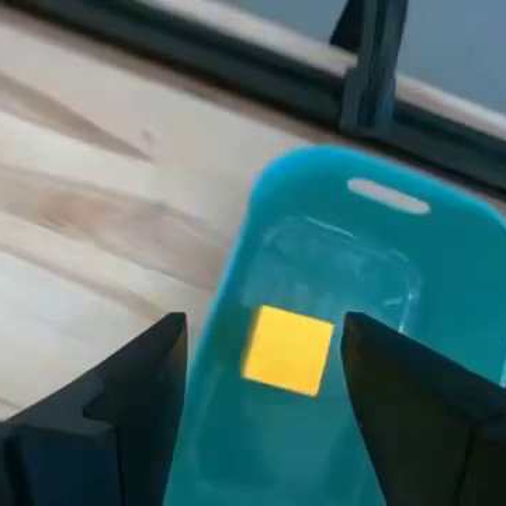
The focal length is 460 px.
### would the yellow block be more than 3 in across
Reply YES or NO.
NO.

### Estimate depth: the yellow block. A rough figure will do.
It's about 7 in away.

